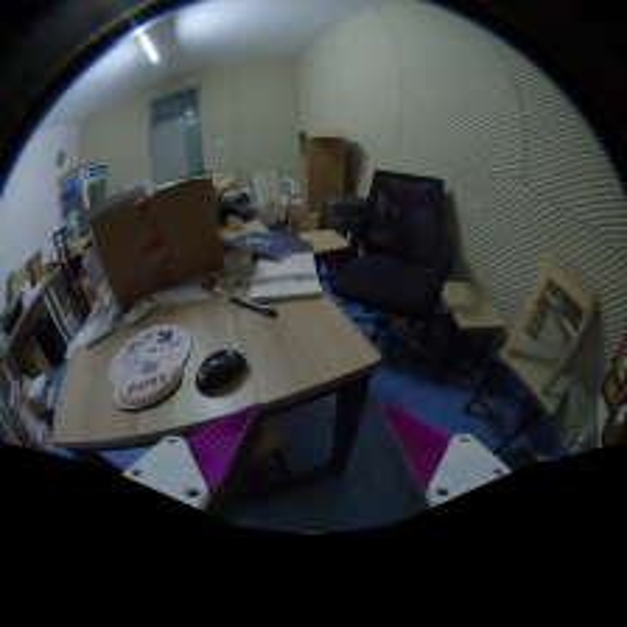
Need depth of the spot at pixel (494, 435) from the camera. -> 84.7 cm
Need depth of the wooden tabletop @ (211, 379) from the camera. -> 38.1 cm
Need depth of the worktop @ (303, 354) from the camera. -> 45.0 cm
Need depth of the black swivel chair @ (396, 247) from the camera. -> 142.1 cm
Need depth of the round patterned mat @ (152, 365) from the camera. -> 42.7 cm
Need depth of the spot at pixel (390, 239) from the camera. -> 142.8 cm
